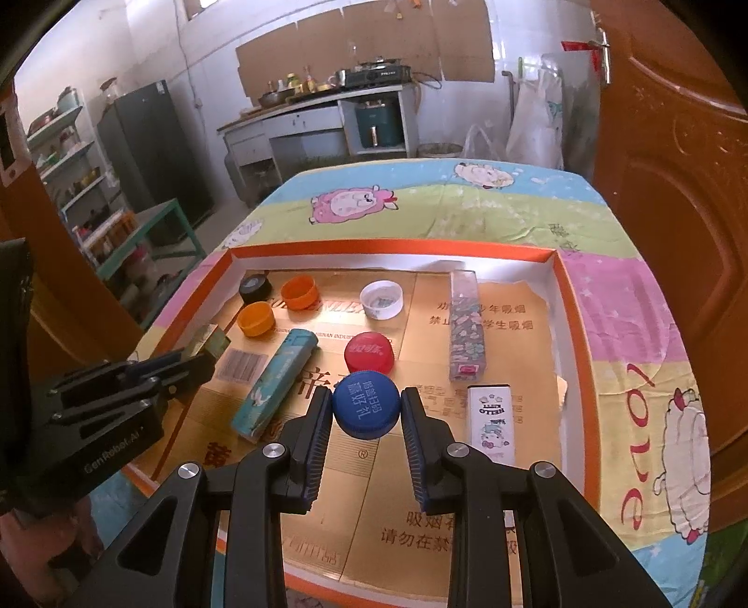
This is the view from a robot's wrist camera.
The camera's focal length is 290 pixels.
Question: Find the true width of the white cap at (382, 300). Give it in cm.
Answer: roughly 3.1 centimeters

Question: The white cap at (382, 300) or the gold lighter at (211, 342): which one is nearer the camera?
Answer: the gold lighter

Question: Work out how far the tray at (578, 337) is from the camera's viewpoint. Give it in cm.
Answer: roughly 13.6 centimeters

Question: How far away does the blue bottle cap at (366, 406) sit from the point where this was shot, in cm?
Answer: roughly 11.3 centimeters

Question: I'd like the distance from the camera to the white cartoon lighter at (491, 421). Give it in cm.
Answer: roughly 13.1 centimeters

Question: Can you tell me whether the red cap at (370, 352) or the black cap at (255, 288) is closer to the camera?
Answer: the red cap

